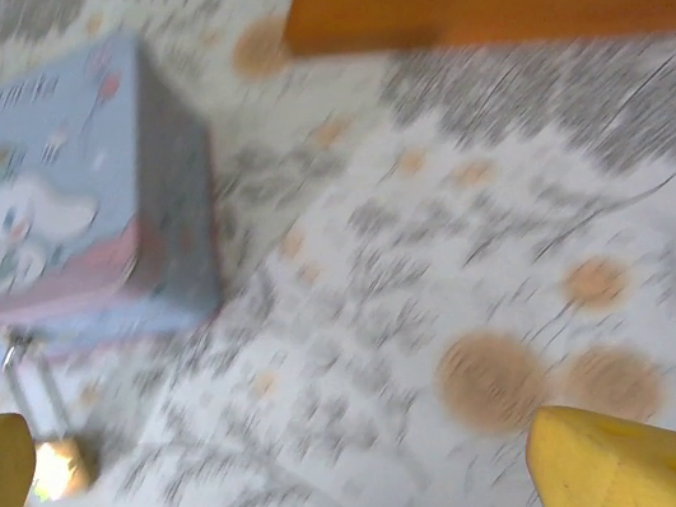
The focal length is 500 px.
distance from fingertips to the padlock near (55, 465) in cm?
~18.6 centimeters
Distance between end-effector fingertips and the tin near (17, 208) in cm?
~17.4 centimeters
